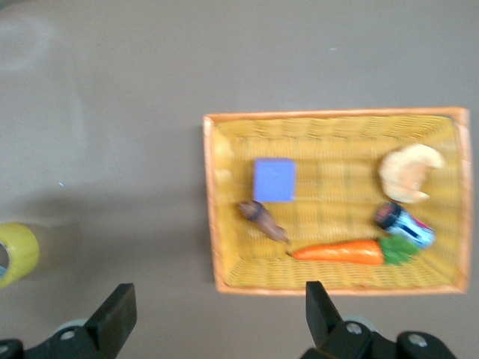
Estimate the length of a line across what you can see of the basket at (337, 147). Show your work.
Real span ~ 28.1 cm
Opposite edges: (337, 111), (340, 294)
Span in pixels = sqrt((340 - 337)**2 + (294 - 111)**2) = 183 px
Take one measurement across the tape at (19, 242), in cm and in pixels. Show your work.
Real span ~ 9.3 cm
Opposite edges: (19, 224), (19, 278)
Span in pixels = 278 - 224 = 54 px
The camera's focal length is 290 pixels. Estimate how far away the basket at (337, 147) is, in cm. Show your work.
Distance = focal length * real span / span in pixels = 290 * 28.1 / 183 = 44.5 cm
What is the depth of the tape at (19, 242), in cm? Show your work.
Distance = focal length * real span / span in pixels = 290 * 9.3 / 54 = 49.9 cm
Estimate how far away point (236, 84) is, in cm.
49.1
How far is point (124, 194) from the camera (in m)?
0.512
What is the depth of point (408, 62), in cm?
47.7
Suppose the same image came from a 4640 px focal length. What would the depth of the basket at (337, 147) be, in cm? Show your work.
Distance = focal length * real span / span in pixels = 4640 * 28.1 / 183 = 712.5 cm
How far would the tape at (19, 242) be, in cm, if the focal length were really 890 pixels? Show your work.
Distance = focal length * real span / span in pixels = 890 * 9.3 / 54 = 153.3 cm
